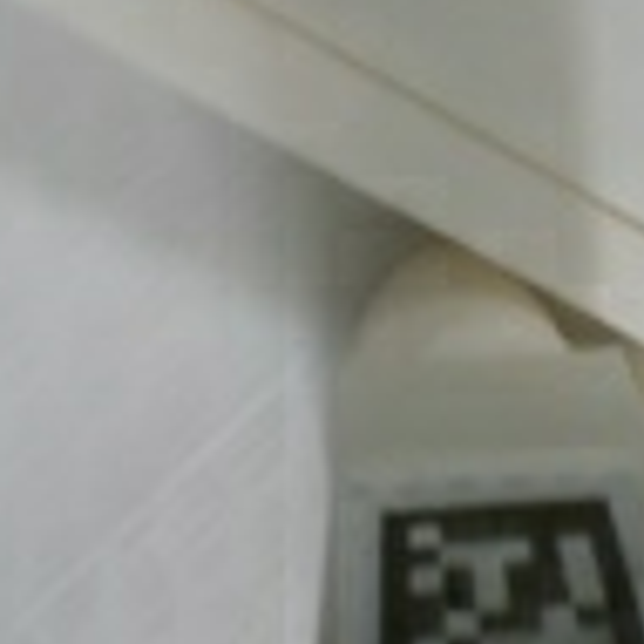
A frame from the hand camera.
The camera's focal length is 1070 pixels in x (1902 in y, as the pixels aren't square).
the surface at (274, 315)/the surface at (511, 233) farther from lens: The surface at (274, 315).
farther one between the surface at (281, 98) and the surface at (84, 369): The surface at (84, 369).
greater camera distance (the surface at (396, 138), the surface at (294, 254)): The surface at (294, 254).
d(the surface at (294, 254), the surface at (396, 138)): 3.0cm.
depth of the surface at (44, 281): 14.3cm.
